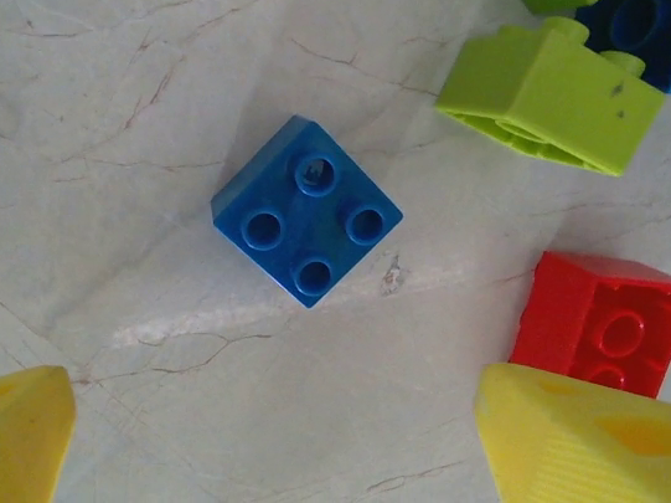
[request] If you sort the blue brick near (308, 211) and the red brick near (599, 323) by negative x ascending, which is at index 0, the red brick near (599, 323) or the blue brick near (308, 211)?
A: the red brick
B: the blue brick
[reply] A
[request] To grab the blue brick near (308, 211) from the side while staying clear of the red brick near (599, 323), approach from its right or left side, camera's view?
A: right
B: left
[reply] B
[request] A caption banner slides in from one edge of the photo. From which edge, bottom or top, must it come to cover the red brick near (599, 323) before the blue brick near (308, 211)?
A: bottom
B: top
[reply] A
[request] Ranking the objects by how close they appear to the image's bottom edge, closest first, does the red brick near (599, 323) rank above the blue brick near (308, 211)?
A: yes
B: no
[reply] A
